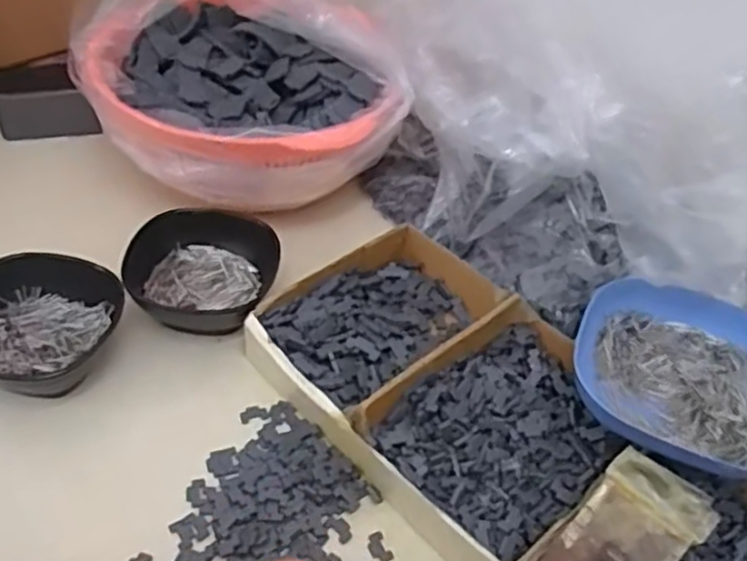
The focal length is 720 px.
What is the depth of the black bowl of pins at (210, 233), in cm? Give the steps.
Opposite edges: (121, 269), (279, 269)
True span ≈ 12.0 cm
Apparent span = 279 - 121 = 158 px
Distance from the camera = focal length * true span / apparent span = 720 * 12.0 / 158 = 54.7 cm
